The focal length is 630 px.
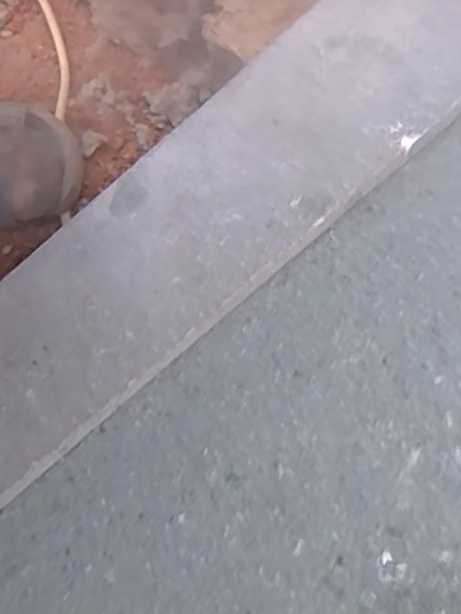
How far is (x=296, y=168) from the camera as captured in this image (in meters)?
0.34

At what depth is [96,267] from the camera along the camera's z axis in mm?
382

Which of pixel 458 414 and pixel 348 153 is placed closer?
pixel 458 414

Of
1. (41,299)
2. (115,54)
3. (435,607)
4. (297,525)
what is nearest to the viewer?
(435,607)

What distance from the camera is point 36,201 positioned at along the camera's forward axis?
1.630 feet

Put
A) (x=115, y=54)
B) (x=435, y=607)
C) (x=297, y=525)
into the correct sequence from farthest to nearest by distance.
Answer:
(x=115, y=54)
(x=297, y=525)
(x=435, y=607)

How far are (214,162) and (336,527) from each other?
0.20 metres

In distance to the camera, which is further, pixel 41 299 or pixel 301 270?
pixel 41 299

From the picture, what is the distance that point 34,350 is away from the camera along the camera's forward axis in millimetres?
385

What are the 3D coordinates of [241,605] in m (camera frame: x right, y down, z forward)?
(0.005, 0.133, 0.316)

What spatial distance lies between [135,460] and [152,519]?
0.03 metres

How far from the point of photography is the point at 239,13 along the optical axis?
1.421 ft

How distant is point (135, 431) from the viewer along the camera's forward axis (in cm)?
36.0

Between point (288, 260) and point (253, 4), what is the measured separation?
221 mm

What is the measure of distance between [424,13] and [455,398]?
0.692 ft

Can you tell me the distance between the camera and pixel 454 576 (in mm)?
284

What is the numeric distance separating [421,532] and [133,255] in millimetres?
206

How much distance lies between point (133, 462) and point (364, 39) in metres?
0.27

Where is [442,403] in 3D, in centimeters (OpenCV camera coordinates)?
(9.8, 4.1, 29.9)

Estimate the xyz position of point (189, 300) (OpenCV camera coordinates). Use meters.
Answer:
(-0.022, -0.007, 0.351)

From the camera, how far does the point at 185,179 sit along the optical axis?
1.221 feet

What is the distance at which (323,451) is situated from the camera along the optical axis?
0.32 meters

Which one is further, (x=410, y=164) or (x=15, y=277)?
(x=15, y=277)
